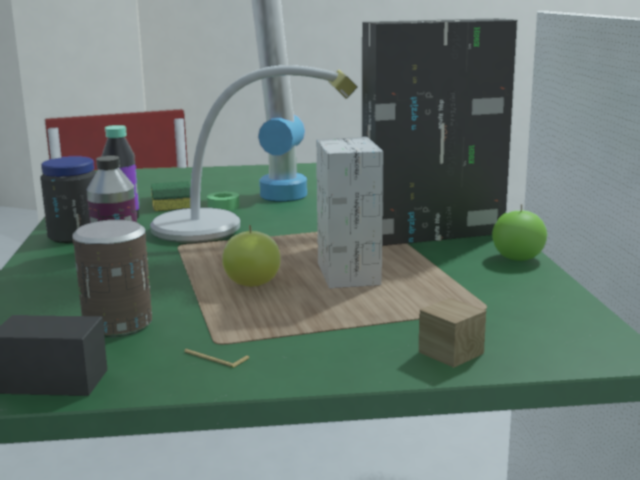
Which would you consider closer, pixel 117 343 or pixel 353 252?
pixel 117 343

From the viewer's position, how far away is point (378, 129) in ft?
3.531

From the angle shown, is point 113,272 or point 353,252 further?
point 353,252

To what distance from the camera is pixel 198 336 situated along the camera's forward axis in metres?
0.849

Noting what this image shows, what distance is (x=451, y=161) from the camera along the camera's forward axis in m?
1.119

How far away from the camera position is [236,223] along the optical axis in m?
1.196

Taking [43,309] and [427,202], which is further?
[427,202]

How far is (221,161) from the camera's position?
13.377 feet

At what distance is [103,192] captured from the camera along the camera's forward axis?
3.497 feet

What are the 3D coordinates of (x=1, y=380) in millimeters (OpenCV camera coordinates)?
(-289, 127, 728)

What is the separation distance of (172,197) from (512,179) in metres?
2.466

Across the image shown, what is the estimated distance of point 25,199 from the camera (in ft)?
15.284

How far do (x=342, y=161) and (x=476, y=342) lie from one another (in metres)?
0.269

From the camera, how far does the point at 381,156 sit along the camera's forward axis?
93.3 cm

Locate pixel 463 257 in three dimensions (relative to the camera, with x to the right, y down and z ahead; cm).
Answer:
(19.3, 2.4, 108.3)

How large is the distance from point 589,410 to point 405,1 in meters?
2.426

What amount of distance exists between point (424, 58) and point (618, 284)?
55.2 centimetres

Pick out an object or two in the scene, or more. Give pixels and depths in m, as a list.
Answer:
- jar (66, 196): 1.139 m
- sponge (171, 195): 1.330 m
